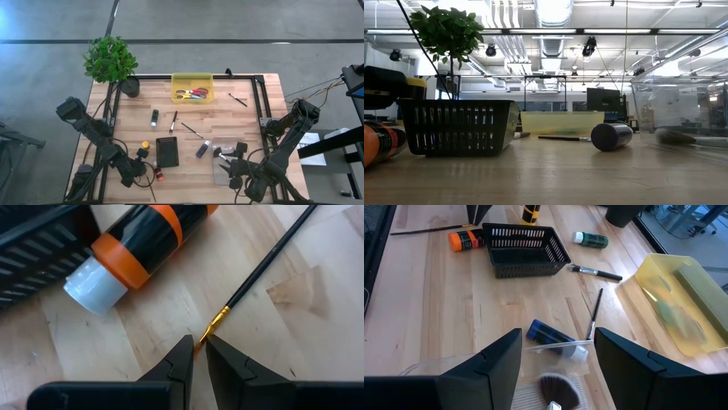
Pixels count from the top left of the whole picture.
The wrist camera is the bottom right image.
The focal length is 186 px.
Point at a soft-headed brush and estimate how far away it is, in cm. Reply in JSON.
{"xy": [559, 388], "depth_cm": 26.2}
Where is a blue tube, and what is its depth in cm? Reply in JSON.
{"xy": [555, 340], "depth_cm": 28.8}
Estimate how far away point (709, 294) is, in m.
0.491
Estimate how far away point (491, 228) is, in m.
0.360
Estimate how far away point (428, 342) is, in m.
0.258
